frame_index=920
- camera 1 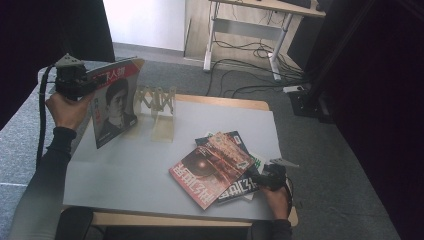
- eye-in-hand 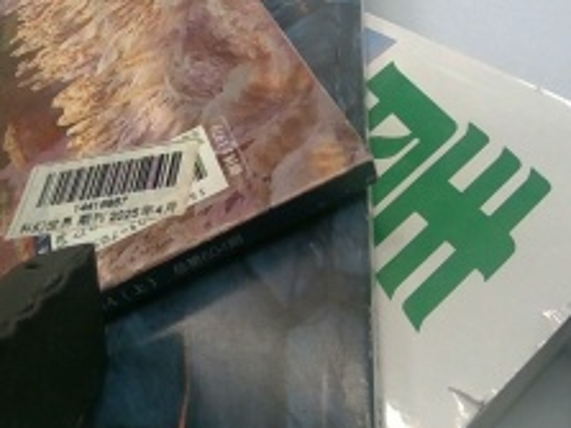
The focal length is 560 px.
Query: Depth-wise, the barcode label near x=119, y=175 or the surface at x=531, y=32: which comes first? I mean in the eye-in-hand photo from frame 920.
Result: barcode label near x=119, y=175
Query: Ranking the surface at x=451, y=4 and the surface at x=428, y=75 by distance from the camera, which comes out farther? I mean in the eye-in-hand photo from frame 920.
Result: surface at x=451, y=4
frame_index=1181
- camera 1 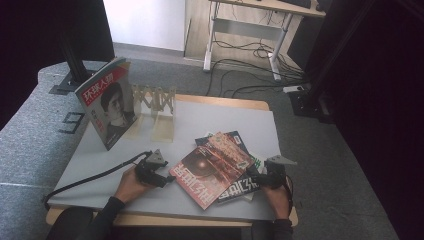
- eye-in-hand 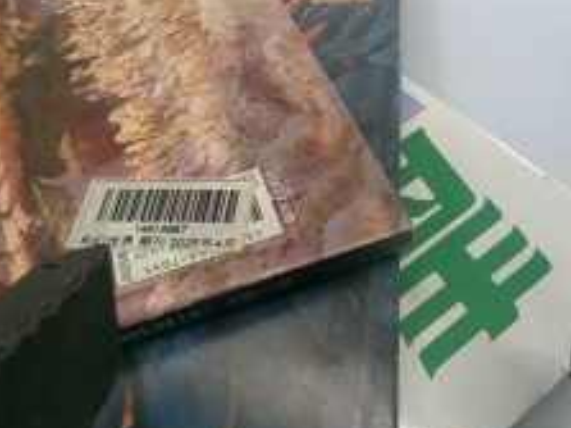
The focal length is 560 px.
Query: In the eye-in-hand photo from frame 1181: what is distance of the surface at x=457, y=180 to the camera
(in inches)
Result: 5.6
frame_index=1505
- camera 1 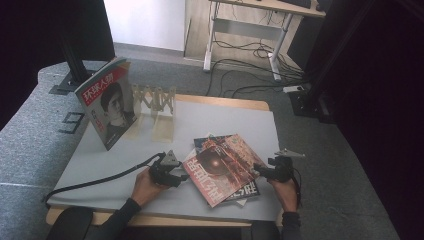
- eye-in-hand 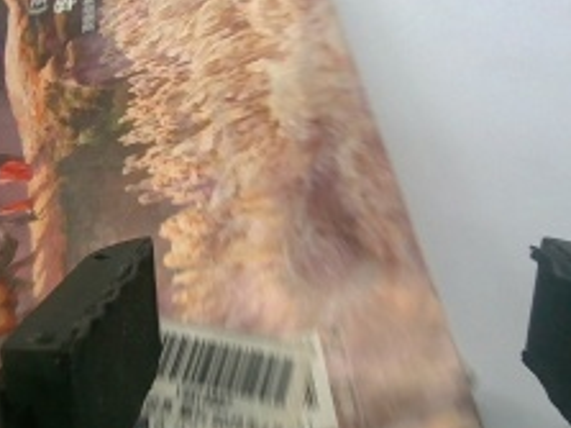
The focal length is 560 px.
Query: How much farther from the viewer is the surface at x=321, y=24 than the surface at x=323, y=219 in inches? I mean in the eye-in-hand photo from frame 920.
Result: 1.4
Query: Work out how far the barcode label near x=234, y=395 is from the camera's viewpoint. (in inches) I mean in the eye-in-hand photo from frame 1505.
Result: 4.6
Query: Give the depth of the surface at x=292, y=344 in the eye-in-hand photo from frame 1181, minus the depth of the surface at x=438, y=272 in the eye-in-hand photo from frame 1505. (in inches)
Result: -1.5
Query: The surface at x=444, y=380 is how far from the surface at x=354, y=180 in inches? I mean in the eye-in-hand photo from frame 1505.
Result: 2.2
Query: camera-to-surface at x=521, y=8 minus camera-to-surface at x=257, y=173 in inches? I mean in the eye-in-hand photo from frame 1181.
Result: 3.2
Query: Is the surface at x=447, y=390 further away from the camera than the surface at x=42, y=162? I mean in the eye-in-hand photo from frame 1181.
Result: Nope.
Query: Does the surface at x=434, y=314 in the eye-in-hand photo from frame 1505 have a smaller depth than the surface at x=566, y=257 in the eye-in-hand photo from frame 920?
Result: Nope.
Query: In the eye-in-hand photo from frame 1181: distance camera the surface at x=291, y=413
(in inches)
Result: 4.0
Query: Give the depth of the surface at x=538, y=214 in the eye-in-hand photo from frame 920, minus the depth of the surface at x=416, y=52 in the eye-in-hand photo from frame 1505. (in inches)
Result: -3.7
